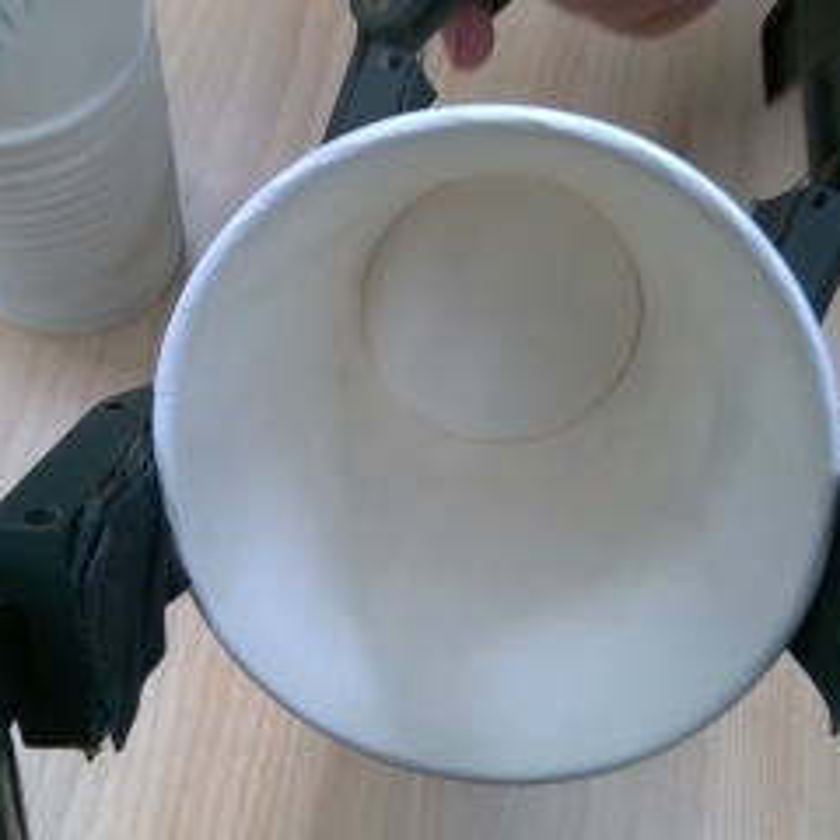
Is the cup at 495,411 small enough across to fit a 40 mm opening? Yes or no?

no

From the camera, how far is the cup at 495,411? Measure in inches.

Approximately 5.7 in.

